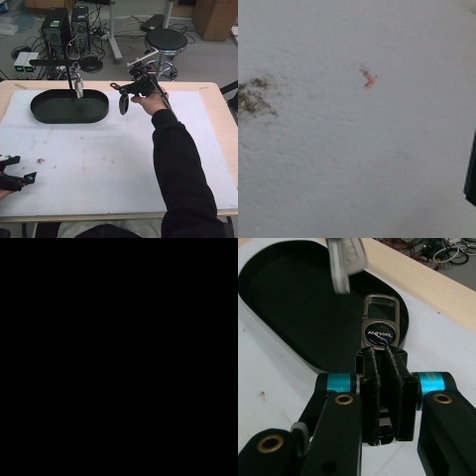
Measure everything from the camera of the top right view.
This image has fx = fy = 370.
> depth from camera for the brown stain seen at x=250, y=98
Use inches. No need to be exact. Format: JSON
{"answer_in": 6}
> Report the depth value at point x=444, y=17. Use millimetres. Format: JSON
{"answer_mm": 214}
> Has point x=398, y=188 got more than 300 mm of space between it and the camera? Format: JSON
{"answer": false}
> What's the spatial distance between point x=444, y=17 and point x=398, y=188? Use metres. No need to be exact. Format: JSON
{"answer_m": 0.11}
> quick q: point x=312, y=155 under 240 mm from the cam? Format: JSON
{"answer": true}
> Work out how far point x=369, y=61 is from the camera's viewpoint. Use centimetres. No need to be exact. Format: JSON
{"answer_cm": 18}
